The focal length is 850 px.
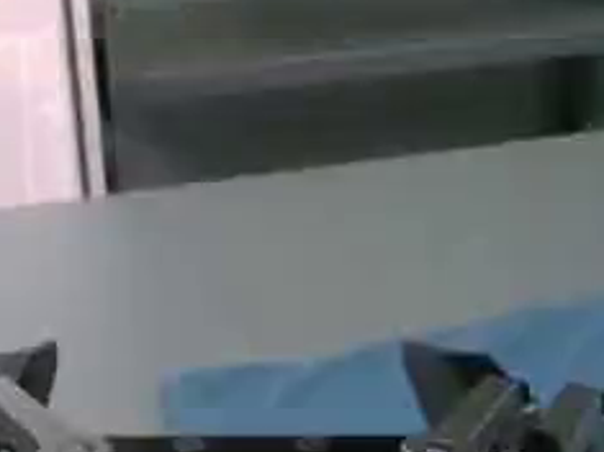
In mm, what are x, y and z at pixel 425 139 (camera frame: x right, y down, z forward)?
(231, -169, 1680)

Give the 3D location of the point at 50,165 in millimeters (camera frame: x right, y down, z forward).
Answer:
(-520, -124, 1695)

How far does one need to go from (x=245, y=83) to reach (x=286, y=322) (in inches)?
29.52

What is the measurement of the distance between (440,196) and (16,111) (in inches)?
49.09

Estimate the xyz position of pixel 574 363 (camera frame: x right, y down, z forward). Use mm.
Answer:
(124, 62, 420)

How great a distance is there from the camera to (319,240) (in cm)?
53.5

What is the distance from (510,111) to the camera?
5.612 ft

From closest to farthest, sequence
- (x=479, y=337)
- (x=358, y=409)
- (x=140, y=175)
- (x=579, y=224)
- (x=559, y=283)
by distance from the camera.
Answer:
(x=358, y=409) → (x=479, y=337) → (x=559, y=283) → (x=579, y=224) → (x=140, y=175)

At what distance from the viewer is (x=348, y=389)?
0.40 metres

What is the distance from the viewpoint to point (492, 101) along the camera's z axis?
168.6 cm

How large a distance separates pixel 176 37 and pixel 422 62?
371mm

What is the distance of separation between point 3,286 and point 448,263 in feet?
0.84

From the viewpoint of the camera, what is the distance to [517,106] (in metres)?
1.71

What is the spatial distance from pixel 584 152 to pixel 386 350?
1.036 feet

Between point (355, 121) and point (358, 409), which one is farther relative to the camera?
point (355, 121)

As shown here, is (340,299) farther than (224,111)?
No

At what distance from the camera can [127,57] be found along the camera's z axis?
3.923ft

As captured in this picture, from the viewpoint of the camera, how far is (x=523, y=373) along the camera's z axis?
16.18 inches

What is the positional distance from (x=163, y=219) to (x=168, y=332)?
0.14 m

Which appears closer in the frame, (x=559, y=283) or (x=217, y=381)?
(x=217, y=381)

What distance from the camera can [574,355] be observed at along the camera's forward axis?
42.4cm

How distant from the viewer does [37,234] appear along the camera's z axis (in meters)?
0.54

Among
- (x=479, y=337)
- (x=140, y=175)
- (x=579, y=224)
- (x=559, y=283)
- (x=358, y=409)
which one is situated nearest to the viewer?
(x=358, y=409)
